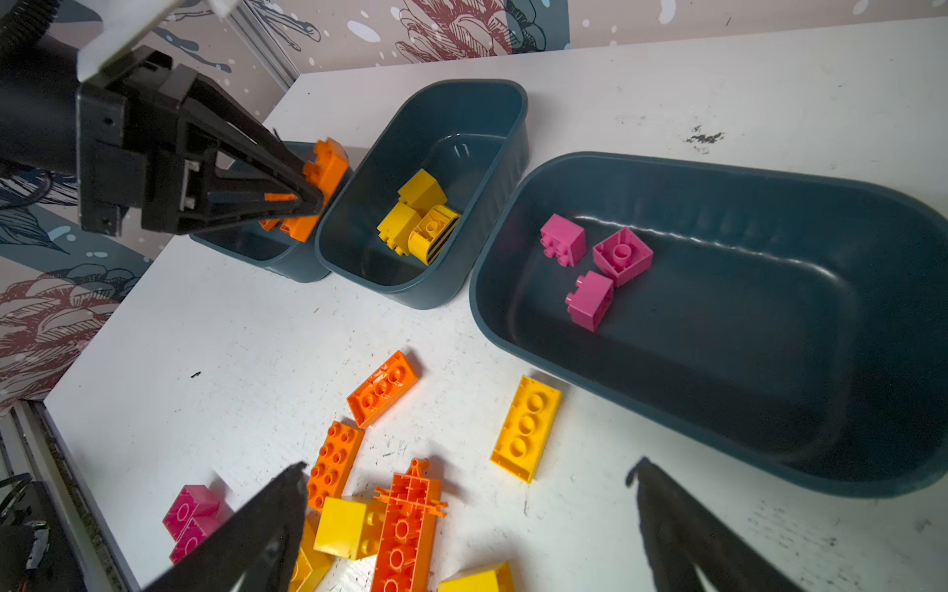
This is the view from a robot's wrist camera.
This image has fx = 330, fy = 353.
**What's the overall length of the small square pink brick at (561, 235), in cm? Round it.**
4 centimetres

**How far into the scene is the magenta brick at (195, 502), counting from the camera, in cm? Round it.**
31 centimetres

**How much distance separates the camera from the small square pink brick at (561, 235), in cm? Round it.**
28 centimetres

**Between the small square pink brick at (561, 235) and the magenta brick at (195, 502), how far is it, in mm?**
399 millimetres

